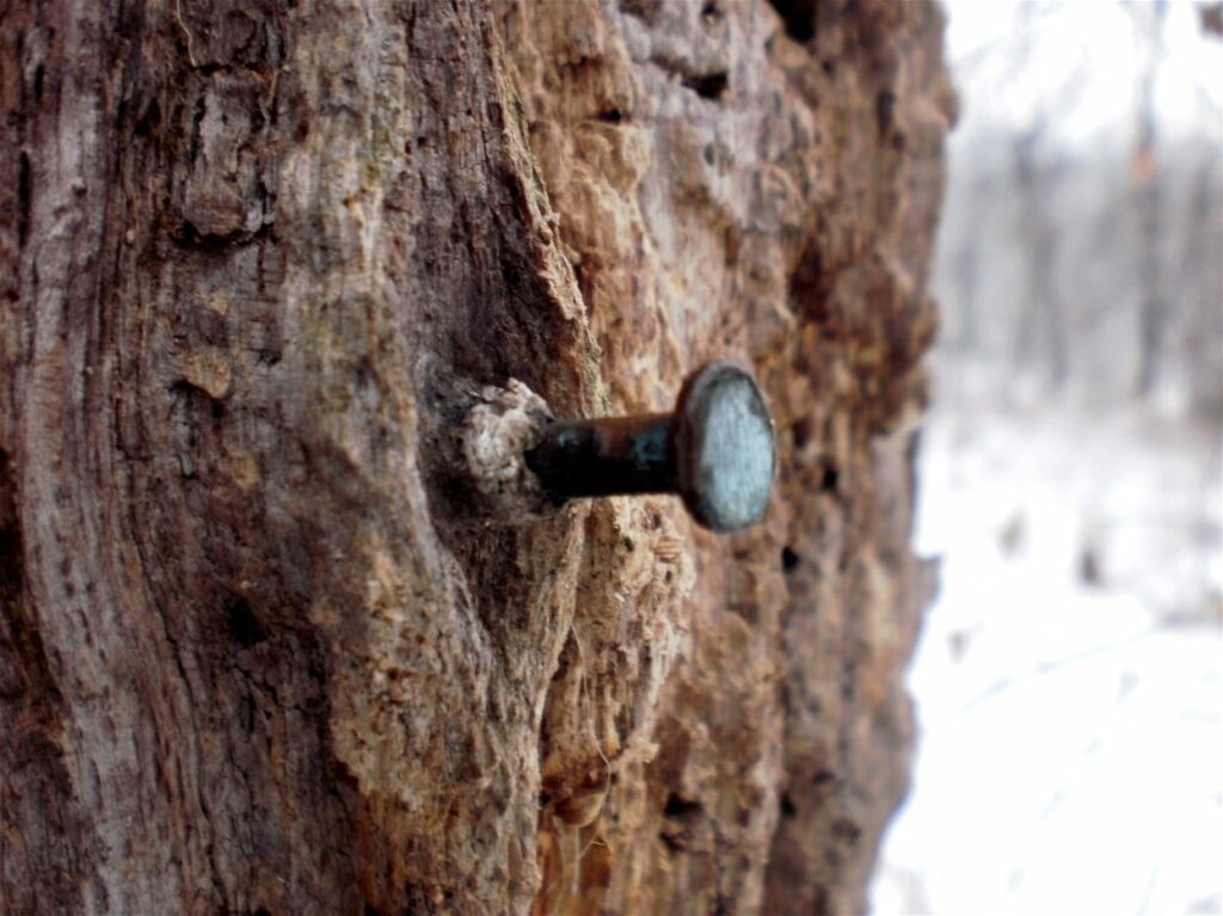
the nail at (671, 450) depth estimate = 4 inches.
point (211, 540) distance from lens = 4 inches.
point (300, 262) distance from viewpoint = 4 inches.
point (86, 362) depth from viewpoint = 4 inches.
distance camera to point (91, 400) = 4 inches.
